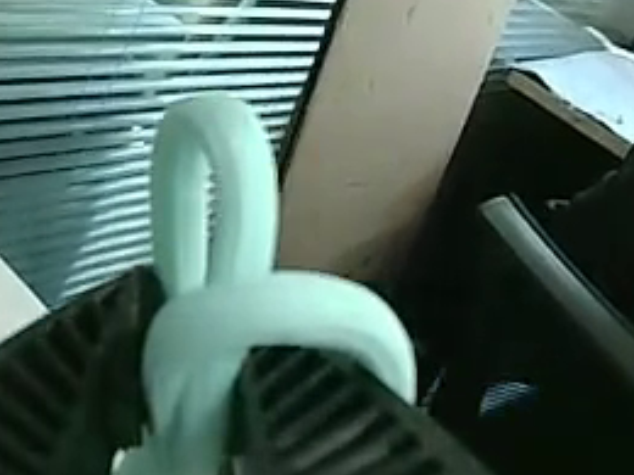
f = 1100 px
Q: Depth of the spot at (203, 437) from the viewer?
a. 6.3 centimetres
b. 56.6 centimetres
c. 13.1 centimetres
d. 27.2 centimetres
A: c
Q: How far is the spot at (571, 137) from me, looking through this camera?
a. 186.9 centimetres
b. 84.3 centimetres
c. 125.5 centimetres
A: a
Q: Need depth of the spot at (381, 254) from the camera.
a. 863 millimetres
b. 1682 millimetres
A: b
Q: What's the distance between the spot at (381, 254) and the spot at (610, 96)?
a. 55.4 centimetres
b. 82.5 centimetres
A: a
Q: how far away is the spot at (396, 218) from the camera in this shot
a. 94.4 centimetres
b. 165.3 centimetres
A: b
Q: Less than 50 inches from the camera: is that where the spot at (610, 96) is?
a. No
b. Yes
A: a
